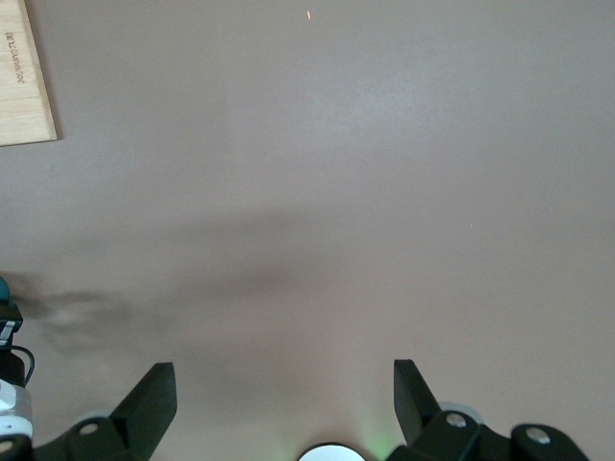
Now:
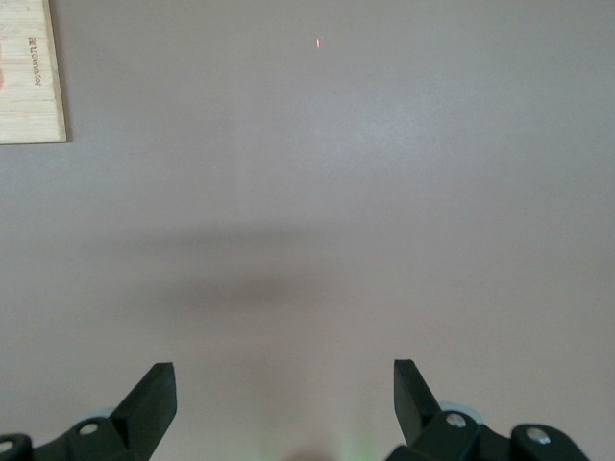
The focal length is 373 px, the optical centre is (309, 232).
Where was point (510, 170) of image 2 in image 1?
[517, 134]
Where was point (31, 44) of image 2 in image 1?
[9, 39]
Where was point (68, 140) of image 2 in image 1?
[59, 138]
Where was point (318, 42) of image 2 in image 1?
[309, 14]
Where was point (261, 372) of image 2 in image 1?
[276, 358]
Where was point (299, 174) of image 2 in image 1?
[299, 154]
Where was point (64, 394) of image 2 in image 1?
[82, 394]
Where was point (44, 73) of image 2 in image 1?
[26, 69]
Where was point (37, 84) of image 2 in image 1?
[20, 81]
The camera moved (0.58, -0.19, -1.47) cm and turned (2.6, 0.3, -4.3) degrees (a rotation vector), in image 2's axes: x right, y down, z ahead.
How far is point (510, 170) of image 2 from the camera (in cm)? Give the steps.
Match in image 1: (517, 134)
Lens distortion: small
With the camera's turn undone = (517, 134) rotated by (-2.6, -0.3, 4.3) degrees = (518, 168)
Shift in x = 518 − 510 = 8 px, too small to triangulate
Depth by eye ≈ 60.0 cm
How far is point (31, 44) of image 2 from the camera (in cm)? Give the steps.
Match in image 1: (9, 39)
Lens distortion: small
With the camera's turn undone = (9, 39) rotated by (-2.6, -0.3, 4.3) degrees = (27, 38)
Shift in y = 38 − 44 = -6 px, too small to triangulate
Depth by eye ≈ 57.5 cm
